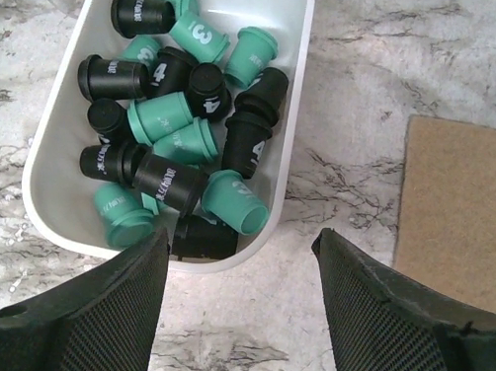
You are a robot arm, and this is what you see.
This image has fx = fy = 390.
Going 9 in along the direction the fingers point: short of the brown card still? no
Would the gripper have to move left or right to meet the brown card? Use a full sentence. Relative to the gripper, the brown card is on the right.
